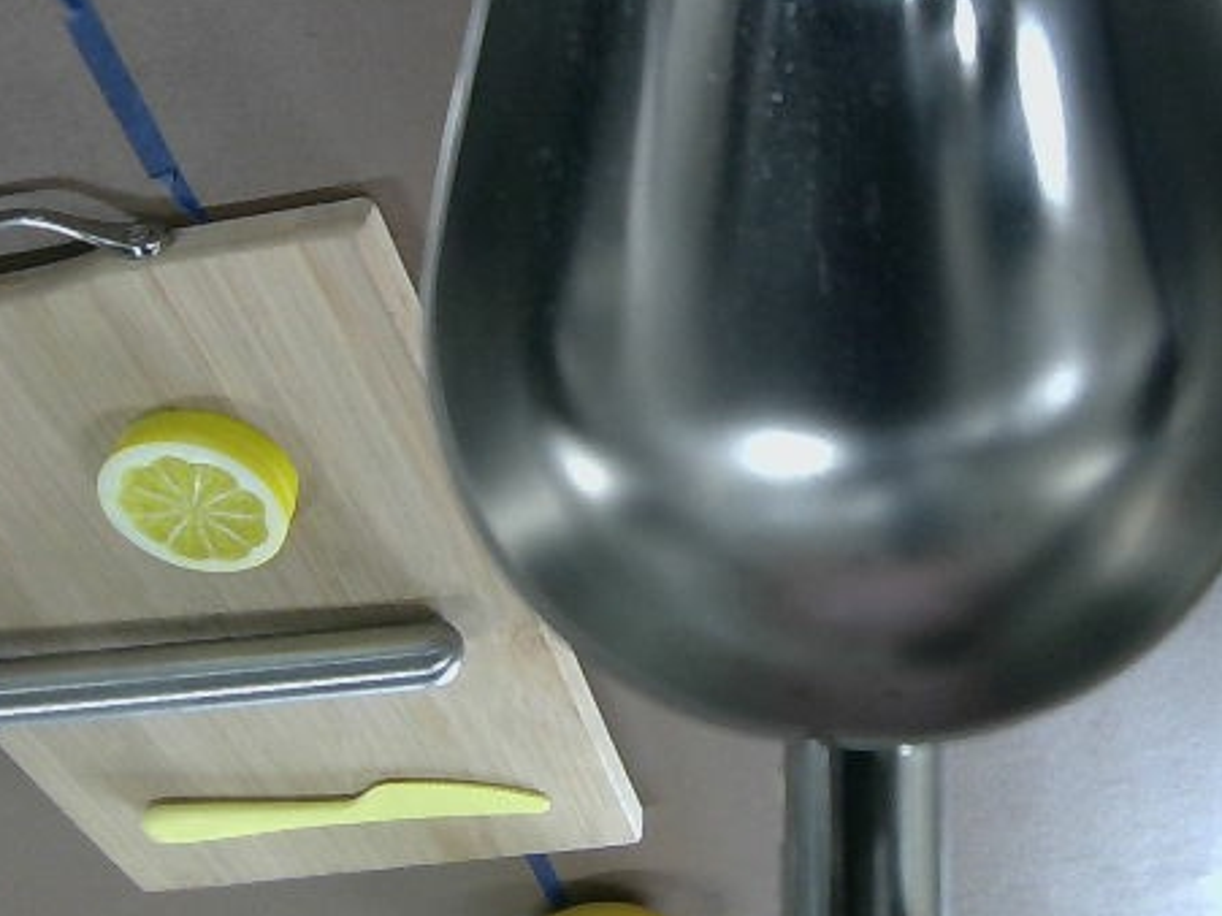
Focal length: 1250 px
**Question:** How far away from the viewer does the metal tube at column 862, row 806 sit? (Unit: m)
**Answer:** It's roughly 0.121 m from the lens.

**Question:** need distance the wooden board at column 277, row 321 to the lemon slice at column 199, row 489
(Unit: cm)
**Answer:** About 6.6 cm apart.

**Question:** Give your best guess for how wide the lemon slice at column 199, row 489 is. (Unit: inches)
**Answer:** Close to 2.2 in.

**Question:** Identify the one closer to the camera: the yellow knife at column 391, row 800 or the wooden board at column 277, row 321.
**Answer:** Closer: the wooden board

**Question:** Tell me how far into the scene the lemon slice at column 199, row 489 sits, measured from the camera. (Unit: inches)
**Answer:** 15.6 in or so.

